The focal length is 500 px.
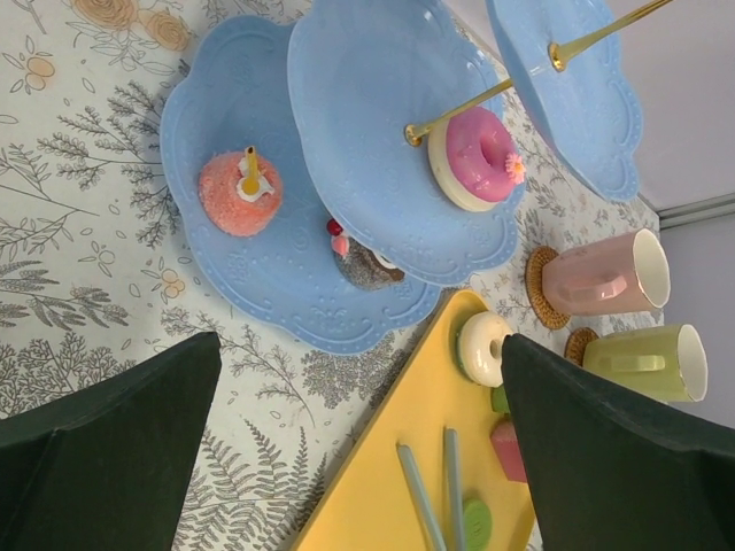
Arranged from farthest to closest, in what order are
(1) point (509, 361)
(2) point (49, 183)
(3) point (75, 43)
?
1. (3) point (75, 43)
2. (2) point (49, 183)
3. (1) point (509, 361)

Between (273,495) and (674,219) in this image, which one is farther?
(674,219)

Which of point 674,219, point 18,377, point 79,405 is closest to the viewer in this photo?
point 79,405

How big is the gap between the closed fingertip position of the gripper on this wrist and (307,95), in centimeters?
15.5

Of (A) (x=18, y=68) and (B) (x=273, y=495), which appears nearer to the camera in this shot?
(A) (x=18, y=68)

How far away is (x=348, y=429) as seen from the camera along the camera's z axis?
370 mm

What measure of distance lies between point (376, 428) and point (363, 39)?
0.27 metres

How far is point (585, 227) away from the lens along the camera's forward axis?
0.68 meters

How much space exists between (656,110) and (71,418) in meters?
0.79

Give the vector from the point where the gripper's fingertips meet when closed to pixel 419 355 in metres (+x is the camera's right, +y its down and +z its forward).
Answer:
(0.046, 0.047, 0.268)

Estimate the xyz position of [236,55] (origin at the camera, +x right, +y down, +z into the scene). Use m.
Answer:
(-0.092, -0.153, 0.344)

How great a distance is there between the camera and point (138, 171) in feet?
1.00

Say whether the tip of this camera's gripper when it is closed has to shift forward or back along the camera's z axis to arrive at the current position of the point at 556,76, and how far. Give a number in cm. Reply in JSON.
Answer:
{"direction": "forward", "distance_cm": 9.0}

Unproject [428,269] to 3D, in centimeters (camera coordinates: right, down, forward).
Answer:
(3.5, -0.4, 28.5)

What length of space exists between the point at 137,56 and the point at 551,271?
45.1 cm

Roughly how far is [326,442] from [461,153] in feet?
0.73

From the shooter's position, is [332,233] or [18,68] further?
[332,233]

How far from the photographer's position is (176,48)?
1.100 feet

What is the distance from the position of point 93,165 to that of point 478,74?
0.27 metres

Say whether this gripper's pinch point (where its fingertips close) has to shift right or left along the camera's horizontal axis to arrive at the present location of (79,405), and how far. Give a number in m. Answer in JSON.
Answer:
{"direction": "left", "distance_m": 0.050}

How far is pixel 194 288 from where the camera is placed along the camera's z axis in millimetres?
315

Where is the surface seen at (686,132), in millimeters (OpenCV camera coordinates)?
(464, -208, 713)

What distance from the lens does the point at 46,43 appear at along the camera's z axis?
28.5 cm

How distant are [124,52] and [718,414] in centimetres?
90.3

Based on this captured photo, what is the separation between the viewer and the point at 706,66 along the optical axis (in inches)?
23.62

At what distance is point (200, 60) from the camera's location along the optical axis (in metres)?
0.32

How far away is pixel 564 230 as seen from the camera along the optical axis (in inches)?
25.26
